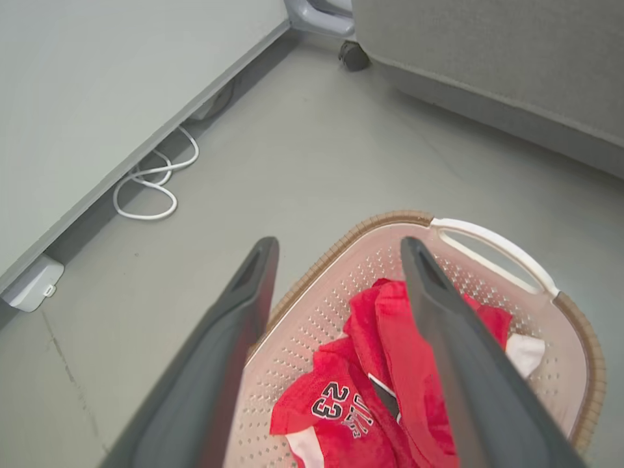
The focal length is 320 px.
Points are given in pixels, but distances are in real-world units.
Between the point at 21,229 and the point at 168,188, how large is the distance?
0.742 ft

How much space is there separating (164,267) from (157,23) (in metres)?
0.392

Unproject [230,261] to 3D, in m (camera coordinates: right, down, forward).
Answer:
(-0.128, 0.044, 0.526)

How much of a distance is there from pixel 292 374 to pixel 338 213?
0.819ft

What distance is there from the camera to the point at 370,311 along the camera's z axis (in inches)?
13.11

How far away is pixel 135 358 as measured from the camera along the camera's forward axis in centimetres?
49.9

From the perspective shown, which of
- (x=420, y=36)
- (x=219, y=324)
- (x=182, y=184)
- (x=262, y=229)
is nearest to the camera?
(x=219, y=324)

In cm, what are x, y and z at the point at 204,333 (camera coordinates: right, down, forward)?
(-2.4, 2.2, 7.5)

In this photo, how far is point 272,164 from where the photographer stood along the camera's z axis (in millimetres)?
597

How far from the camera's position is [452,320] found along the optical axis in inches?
2.63

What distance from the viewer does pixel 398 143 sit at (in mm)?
537

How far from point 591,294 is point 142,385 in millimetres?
609

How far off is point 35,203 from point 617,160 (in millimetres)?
815

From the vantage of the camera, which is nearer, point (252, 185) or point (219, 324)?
point (219, 324)

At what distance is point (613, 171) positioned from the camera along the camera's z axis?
1.123 feet

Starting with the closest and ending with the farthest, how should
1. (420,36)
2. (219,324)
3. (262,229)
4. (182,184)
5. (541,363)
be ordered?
(219,324) < (541,363) < (420,36) < (262,229) < (182,184)

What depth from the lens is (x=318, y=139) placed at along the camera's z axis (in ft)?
1.944

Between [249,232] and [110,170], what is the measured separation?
0.885ft

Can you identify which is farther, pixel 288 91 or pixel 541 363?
pixel 288 91

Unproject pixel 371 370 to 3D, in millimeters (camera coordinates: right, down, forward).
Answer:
(57, 129, 298)

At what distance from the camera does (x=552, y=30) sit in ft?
0.880

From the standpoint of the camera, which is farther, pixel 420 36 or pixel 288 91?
pixel 288 91

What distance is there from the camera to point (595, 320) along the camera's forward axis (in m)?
0.334
